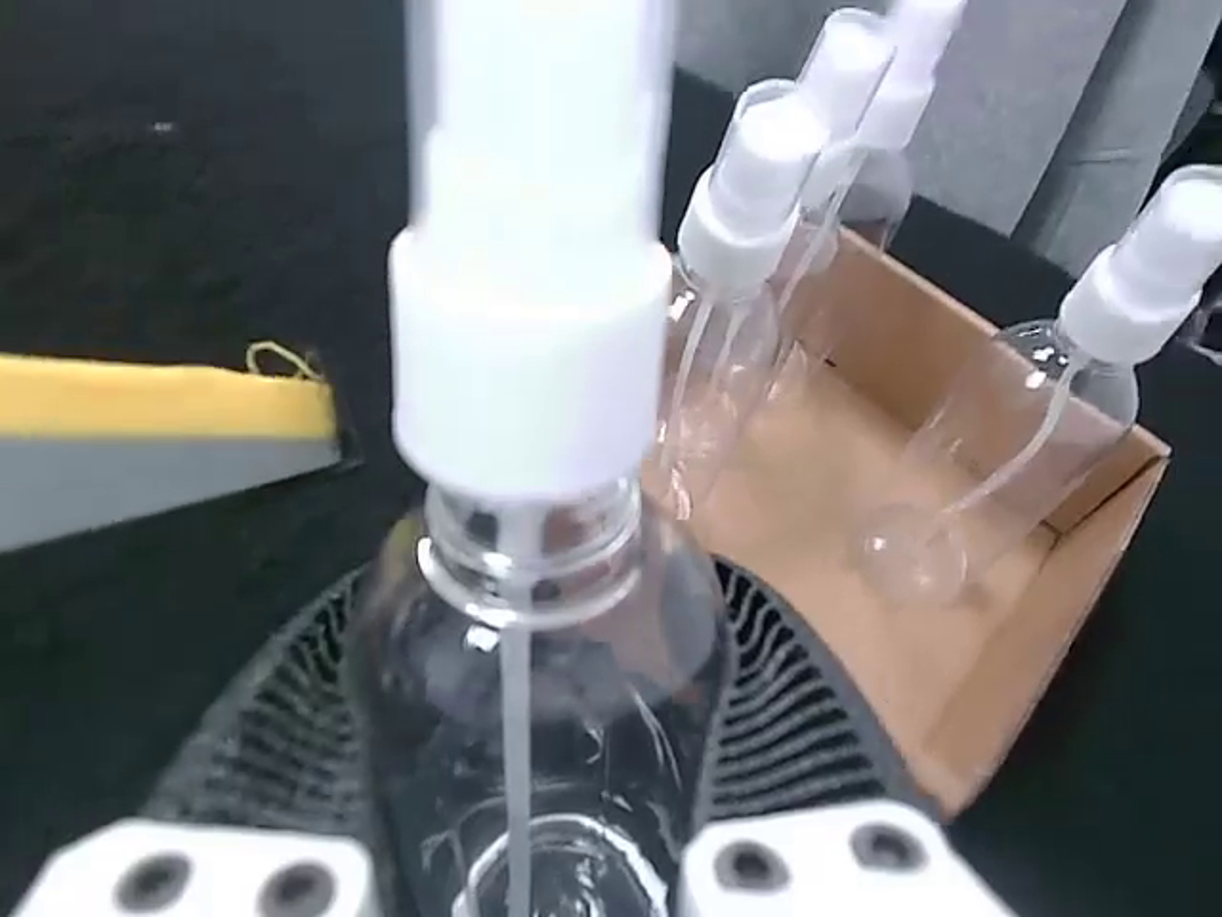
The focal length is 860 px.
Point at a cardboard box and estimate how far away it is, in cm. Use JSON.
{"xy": [957, 677], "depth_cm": 26.2}
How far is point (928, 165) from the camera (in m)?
0.542
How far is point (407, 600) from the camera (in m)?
0.102
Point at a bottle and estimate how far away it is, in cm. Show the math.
Position in the image: (1037, 409)
Edge pixels: (1001, 331), (1113, 443)
Apparent span = √((1113 − 1001)² + (443 − 331)²) = 158 px
Real span ≈ 4.0 cm
Distance = focal length × real span / apparent span = 860 × 4.0 / 158 = 21.8 cm
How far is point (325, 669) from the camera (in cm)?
10.3
